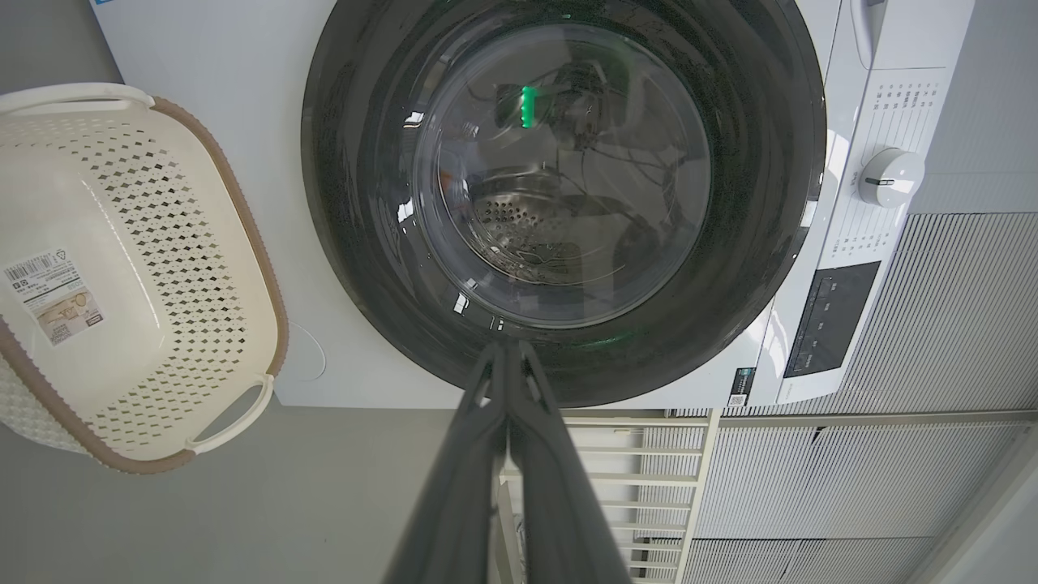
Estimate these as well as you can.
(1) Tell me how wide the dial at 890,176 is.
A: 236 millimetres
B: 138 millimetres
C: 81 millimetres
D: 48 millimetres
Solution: D
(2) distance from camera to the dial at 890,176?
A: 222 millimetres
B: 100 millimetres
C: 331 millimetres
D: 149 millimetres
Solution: C
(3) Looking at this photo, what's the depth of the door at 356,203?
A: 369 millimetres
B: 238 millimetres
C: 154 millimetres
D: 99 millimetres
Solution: A
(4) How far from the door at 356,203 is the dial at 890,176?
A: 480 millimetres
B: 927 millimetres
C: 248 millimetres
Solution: A
